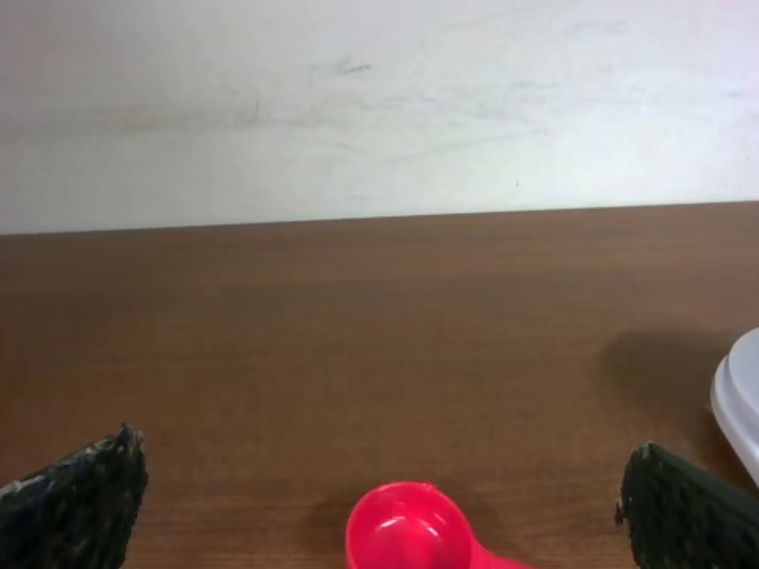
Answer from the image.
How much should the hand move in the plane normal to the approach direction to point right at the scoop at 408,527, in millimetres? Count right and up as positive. 8, -144
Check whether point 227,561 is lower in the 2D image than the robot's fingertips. yes
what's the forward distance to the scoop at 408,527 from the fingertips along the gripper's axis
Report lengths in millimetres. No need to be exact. 102
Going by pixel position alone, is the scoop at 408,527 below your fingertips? yes
